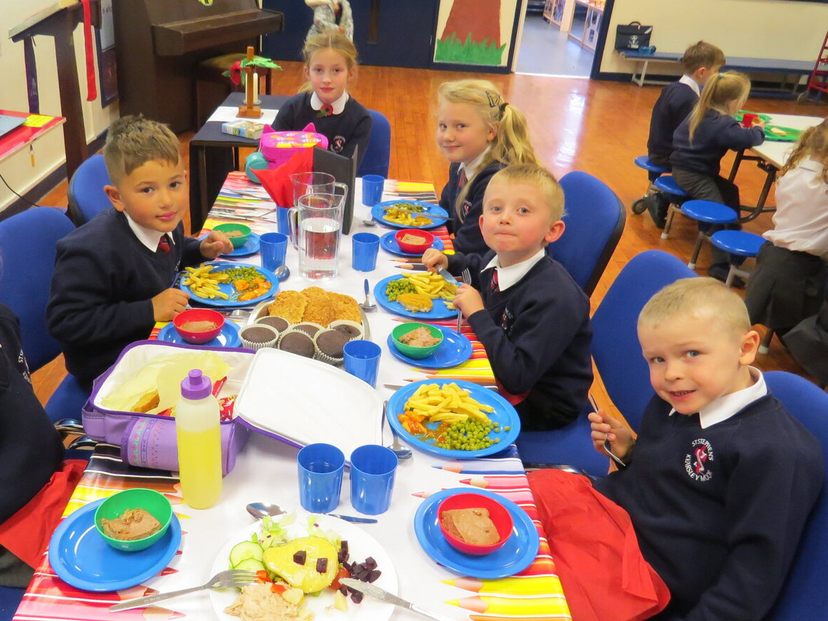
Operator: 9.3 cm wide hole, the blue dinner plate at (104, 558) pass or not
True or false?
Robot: False.
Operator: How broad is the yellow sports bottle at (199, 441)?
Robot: Probably around 5.7 cm.
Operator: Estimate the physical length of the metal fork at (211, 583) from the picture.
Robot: 18.7 cm end to end.
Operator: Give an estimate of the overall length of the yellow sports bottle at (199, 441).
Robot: That's around 18.6 cm.
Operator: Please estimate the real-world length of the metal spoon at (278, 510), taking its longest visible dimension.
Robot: It's 17.9 cm long.
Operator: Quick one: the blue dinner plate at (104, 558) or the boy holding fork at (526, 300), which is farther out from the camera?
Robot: The boy holding fork is further.
